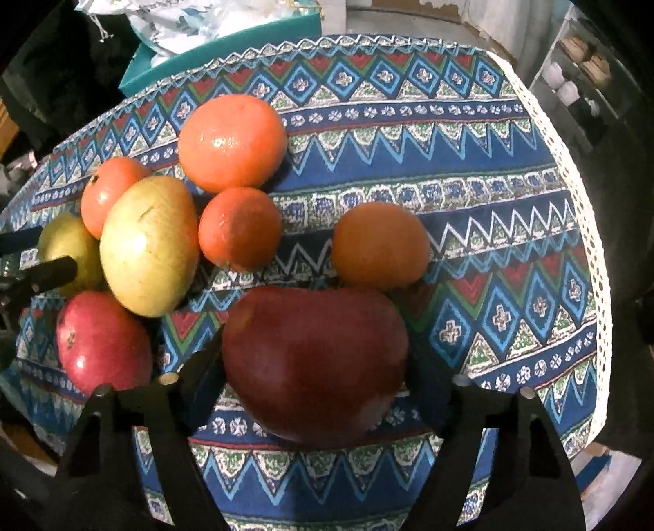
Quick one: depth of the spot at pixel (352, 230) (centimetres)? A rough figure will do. 11 centimetres
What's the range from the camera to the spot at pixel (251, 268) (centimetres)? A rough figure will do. 13 centimetres
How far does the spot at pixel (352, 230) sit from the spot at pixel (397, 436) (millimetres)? 112 millimetres
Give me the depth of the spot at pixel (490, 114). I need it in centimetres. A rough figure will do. 15 centimetres
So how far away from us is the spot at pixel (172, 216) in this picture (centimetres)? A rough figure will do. 11 centimetres
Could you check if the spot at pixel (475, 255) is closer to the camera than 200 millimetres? yes
